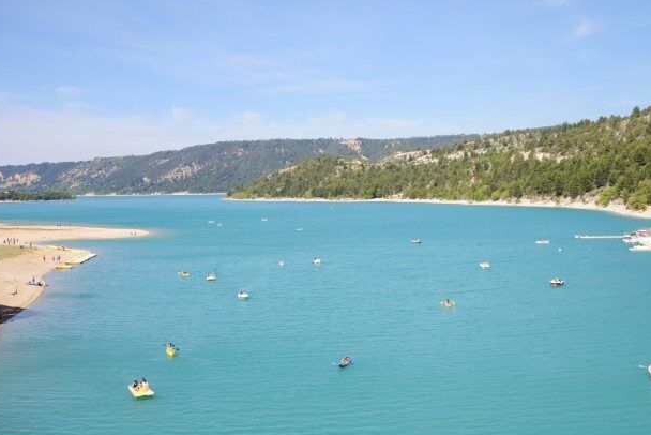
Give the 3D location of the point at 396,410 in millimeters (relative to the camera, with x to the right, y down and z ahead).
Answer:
(5344, 14112, 46700)

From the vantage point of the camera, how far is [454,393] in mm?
49716

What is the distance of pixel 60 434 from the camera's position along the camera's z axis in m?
45.2

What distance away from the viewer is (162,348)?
217 feet

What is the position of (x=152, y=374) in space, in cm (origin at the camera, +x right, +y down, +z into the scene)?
(-1493, 1362, 5757)

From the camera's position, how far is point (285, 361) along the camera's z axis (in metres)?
60.3

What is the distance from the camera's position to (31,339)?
71.7 m

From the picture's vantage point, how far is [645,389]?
158 feet

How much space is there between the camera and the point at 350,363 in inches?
2289

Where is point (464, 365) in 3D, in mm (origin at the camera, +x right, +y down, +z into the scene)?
(12669, 13370, 56856)

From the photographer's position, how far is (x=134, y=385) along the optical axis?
5240 centimetres

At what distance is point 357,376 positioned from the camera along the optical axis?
5476 cm
